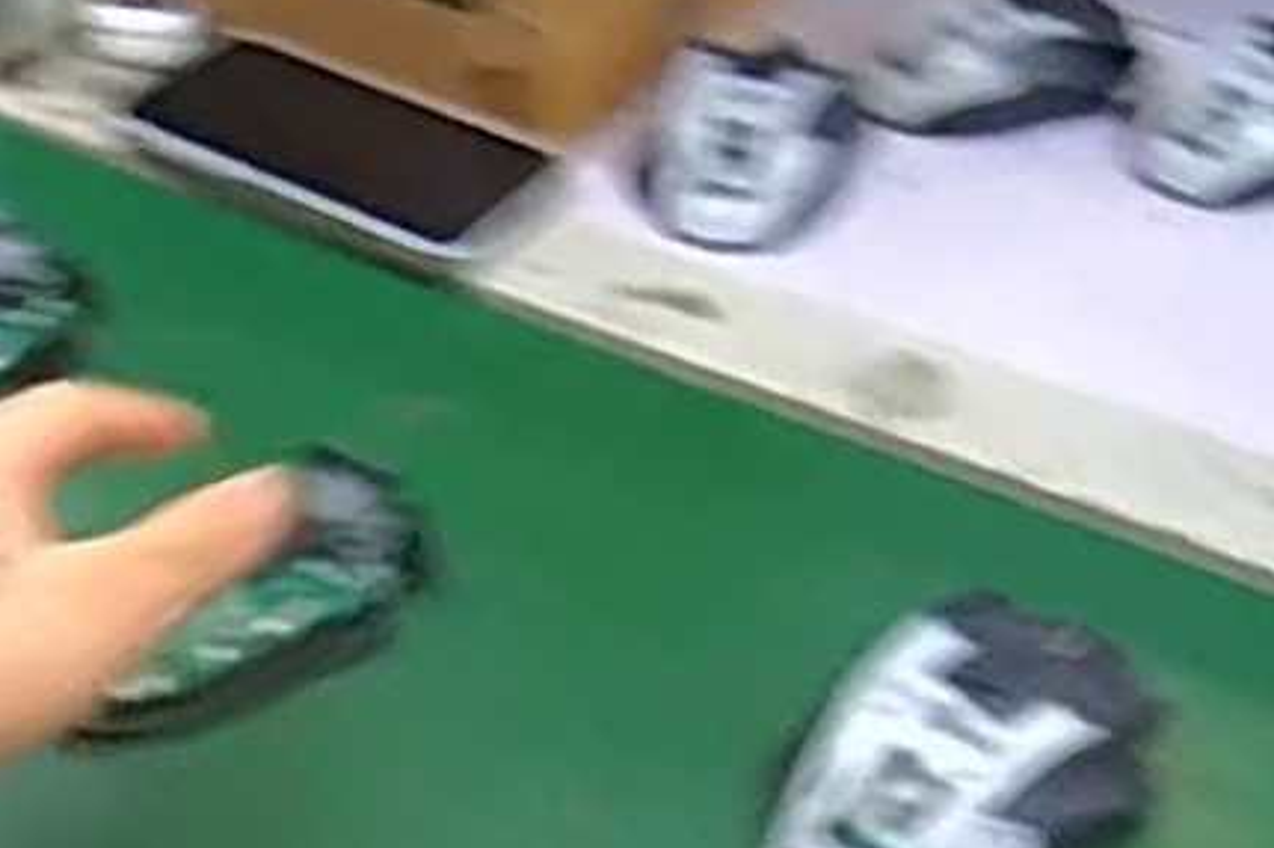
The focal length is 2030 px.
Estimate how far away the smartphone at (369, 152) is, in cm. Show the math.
Edge pixels: (152, 80), (523, 218)
Real size parallel to the image plane ~ 14.5 cm
Size in pixels = sqrt((523 - 152)**2 + (218 - 80)**2) = 396 px
Depth = focal length * real size / size in pixels = 2030 * 14.5 / 396 = 74.3 cm
